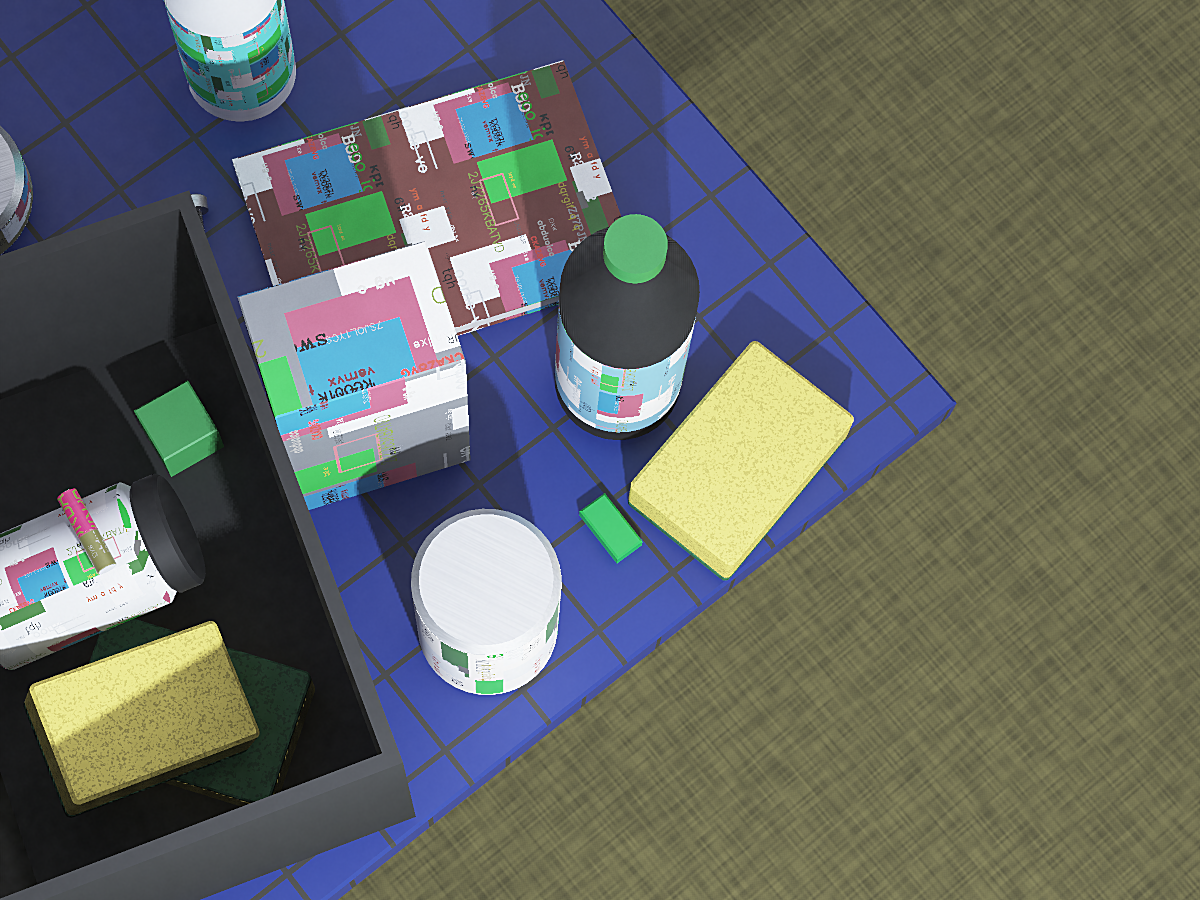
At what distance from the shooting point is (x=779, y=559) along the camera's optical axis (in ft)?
7.288

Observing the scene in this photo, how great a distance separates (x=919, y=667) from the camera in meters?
2.198

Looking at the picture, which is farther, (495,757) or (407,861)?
(407,861)

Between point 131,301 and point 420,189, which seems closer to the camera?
point 131,301

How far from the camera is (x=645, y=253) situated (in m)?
1.196

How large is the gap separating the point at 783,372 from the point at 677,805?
34.15 inches

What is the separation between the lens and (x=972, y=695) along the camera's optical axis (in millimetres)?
2193

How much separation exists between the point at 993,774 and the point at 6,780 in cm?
107.6

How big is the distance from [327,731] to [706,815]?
2.860 feet

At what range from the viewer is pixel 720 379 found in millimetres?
1360

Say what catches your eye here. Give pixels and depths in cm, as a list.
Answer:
- block (179, 428): 134.2 cm
- battery (86, 531): 125.0 cm

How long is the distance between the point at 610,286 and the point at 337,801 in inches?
10.87

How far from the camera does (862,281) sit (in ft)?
7.539

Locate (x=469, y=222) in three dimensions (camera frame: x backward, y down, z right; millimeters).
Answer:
(-1403, -125, -72)

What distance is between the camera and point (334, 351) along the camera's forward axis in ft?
3.983

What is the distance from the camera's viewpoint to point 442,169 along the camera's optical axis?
55.55 inches

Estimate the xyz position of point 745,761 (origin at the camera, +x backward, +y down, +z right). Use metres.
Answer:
(-2.170, 0.266, 0.124)

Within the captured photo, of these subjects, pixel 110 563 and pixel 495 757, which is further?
pixel 495 757
